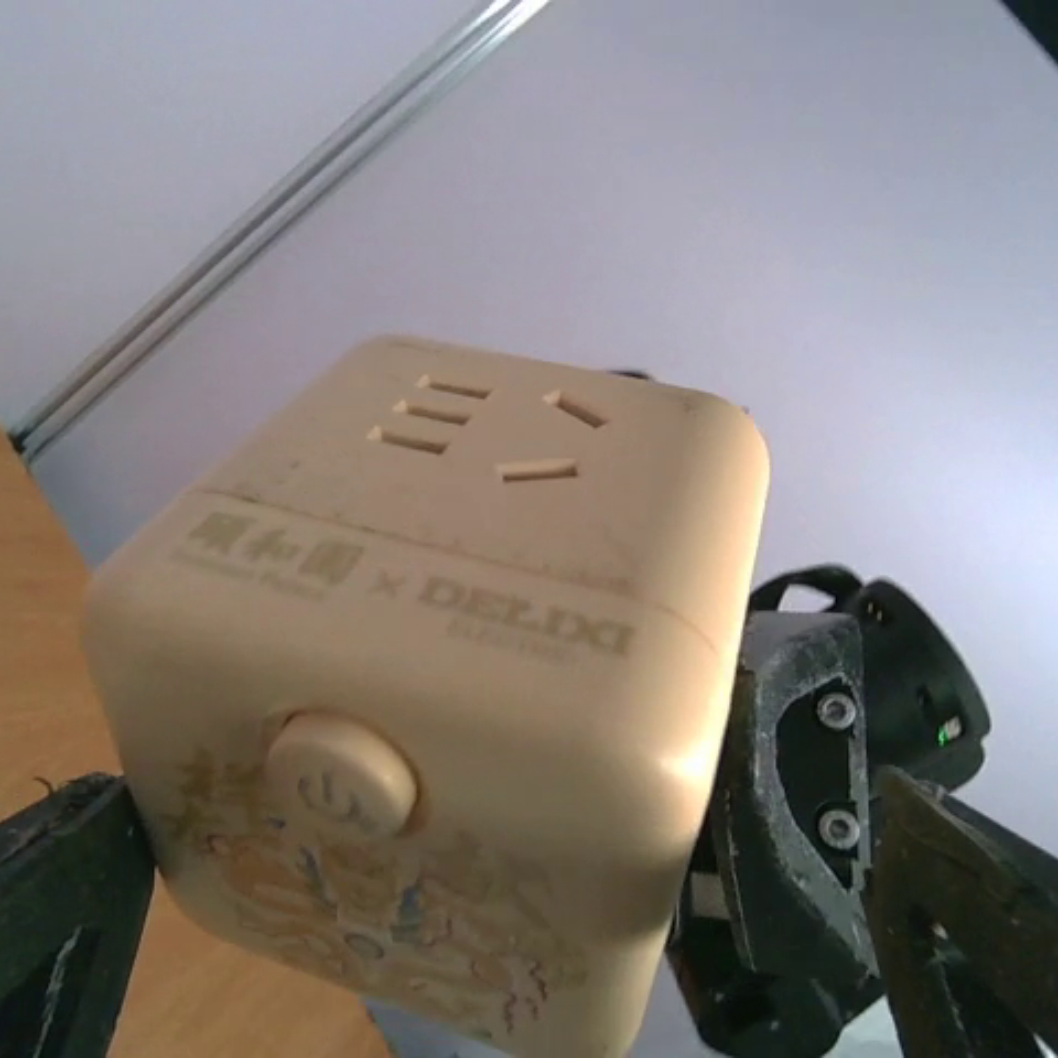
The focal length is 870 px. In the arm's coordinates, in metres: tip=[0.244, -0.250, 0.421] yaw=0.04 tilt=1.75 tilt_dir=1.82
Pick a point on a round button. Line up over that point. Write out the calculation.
Round button: at (338, 772)
Going straight down, the gripper lands at: (361, 938)
Offset right in the image ~ -0.022 m
Offset up in the image ~ -0.019 m, ignoring height (the point only appears above the landing spot because of the viewpoint)
Image right, in the arm's axes = (cos(yaw), sin(yaw)) = (cos(0.04), sin(0.04)) = (0.999, 0.040)
Image up, in the arm's axes = (-sin(yaw), cos(yaw)) = (-0.040, 0.999)
Move = offset right * image right + offset up * image up = -0.022 * (0.999, 0.040) + (-0.019) * (-0.040, 0.999) = (-0.021, -0.020) m
New position = tip + move = (0.244, -0.250) + (-0.021, -0.020) = (0.223, -0.270) m
Distance to move = sqrt((-0.021)**2 + (-0.020)**2) = 0.029 m
Lined up to begin with (within 0.02 m)? 0.029 >= 0.02, so no
